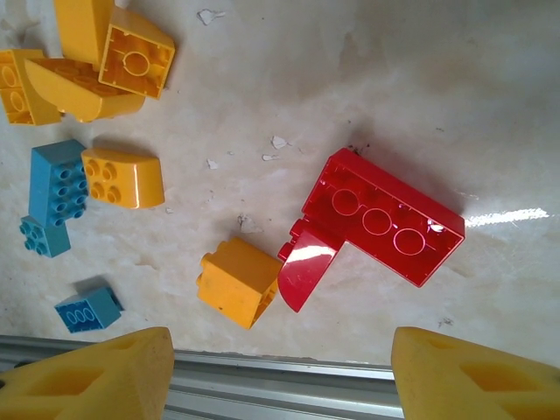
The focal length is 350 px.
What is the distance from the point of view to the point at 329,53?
0.506 feet

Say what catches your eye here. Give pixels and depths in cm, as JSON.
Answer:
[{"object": "metal rail", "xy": [289, 376], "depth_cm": 25.8}, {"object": "orange cube", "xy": [234, 282], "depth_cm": 19.0}, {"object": "red curved lego", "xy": [306, 269], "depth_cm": 16.5}]

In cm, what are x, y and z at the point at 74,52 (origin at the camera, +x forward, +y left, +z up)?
(20.0, 12.1, 9.5)

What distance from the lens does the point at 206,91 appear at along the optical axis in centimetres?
19.0

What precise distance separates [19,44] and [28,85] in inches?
1.75

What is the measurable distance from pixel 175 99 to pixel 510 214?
183 millimetres

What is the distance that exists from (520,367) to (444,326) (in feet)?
0.399

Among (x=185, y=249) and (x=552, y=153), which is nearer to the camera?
(x=552, y=153)

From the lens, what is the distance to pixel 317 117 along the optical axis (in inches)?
6.61

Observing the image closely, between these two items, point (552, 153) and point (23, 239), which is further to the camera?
point (23, 239)

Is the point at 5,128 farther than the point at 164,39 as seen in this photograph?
Yes

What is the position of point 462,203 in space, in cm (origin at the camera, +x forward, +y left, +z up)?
(15.3, -8.2, 0.5)

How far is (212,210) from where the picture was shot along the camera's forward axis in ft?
0.726

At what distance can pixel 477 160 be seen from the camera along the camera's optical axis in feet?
0.473

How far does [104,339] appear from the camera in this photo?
0.357 meters

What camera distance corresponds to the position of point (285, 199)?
19.4 centimetres

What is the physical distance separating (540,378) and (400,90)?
0.118 metres

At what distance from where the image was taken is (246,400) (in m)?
0.287
